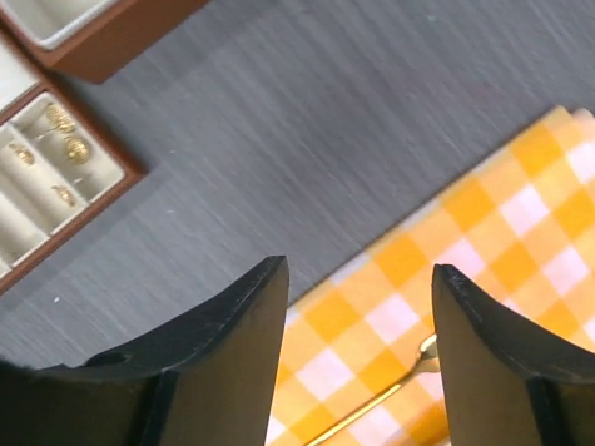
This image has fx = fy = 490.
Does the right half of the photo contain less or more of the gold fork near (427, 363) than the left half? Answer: More
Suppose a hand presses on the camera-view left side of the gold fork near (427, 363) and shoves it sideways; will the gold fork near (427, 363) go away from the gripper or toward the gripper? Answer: Away from the gripper
